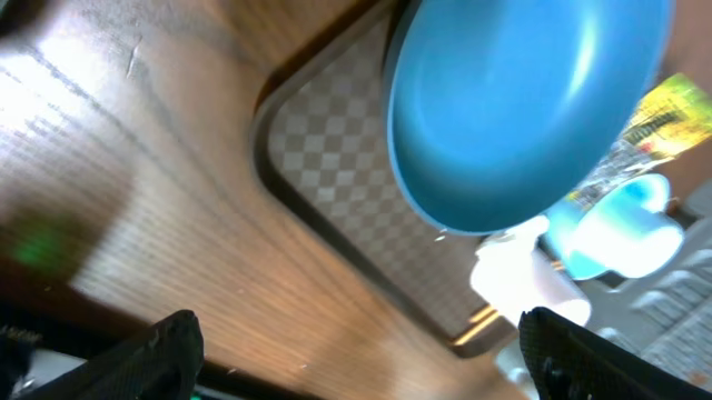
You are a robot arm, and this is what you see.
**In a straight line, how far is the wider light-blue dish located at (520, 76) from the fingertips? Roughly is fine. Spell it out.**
nine inches

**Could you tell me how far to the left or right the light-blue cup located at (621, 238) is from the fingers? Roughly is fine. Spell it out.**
right by nine inches

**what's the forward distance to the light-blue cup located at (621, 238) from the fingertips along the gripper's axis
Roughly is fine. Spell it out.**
seven inches

